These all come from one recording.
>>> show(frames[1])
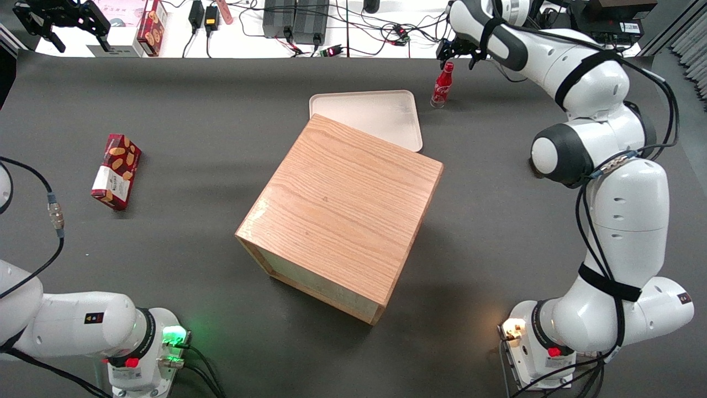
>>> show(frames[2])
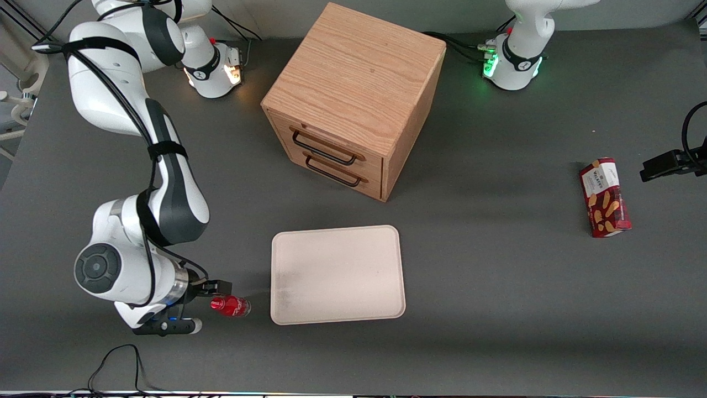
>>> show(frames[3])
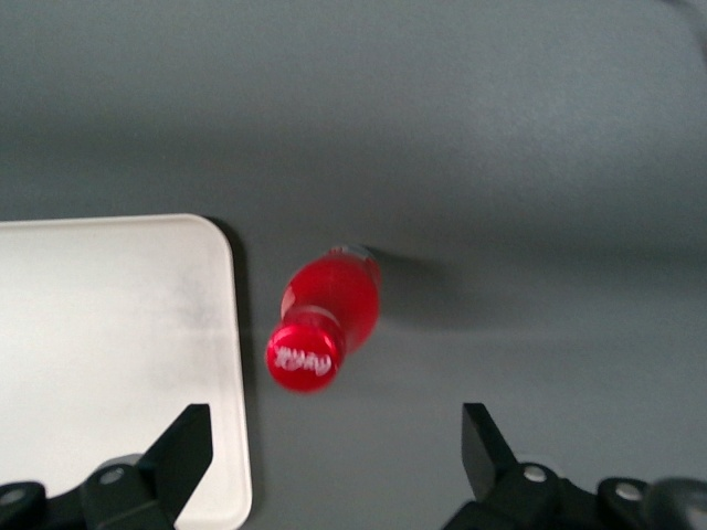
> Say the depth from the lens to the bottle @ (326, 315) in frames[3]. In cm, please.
14.7
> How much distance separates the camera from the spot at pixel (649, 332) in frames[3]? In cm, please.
32.1
